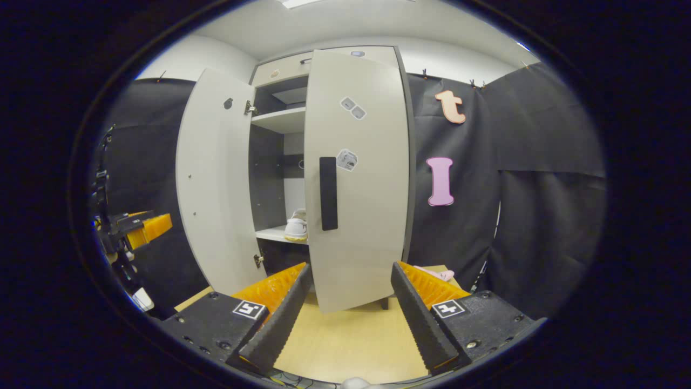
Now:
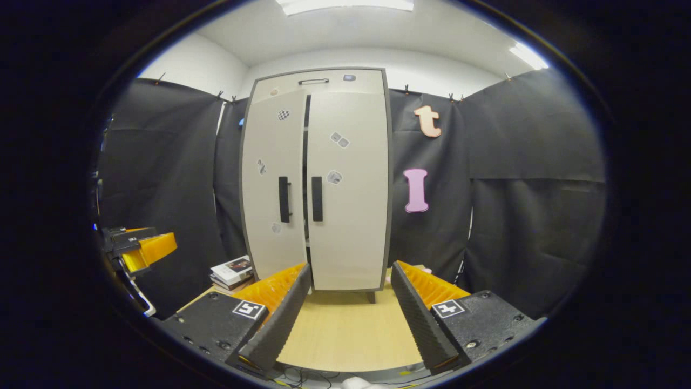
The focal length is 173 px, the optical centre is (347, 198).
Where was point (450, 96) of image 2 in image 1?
[471, 82]
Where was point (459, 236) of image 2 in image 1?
[485, 234]
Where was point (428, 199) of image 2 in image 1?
[453, 192]
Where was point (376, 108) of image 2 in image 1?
[390, 82]
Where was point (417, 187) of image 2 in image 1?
[442, 177]
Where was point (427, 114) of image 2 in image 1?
[449, 99]
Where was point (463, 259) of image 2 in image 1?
[486, 259]
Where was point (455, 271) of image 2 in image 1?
[476, 272]
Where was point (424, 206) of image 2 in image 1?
[449, 199]
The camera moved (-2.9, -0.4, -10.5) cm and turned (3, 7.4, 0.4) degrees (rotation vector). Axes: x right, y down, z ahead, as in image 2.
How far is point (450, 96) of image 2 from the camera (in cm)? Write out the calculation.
Match in image 1: (471, 82)
Lens distortion: too large to triangulate
Estimated depth ~ 103.2 cm
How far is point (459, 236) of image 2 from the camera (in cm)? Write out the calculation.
Match in image 1: (485, 234)
Lens distortion: too large to triangulate
Estimated depth ~ 104.2 cm
